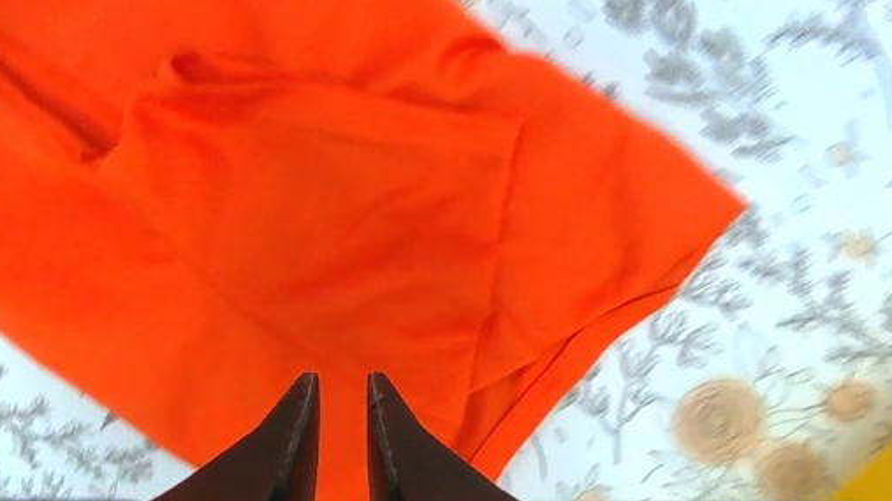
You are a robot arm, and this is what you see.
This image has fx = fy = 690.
Which way does the cloth @ (x=196, y=188) travel if it's shoved outward, away from the photo's middle, right or left? left
Using clock directions with 12 straight ahead, is the yellow bin @ (x=877, y=491) nearer 9 o'clock or 3 o'clock for someone behind the camera facing the same way? 3 o'clock
If you kept only the pixel columns with index above width / 2, would the part of the yellow bin @ (x=877, y=491) still be visible? yes
Suppose the picture is shown in a mirror. Does the cloth @ (x=196, y=188) then appear on the left? no
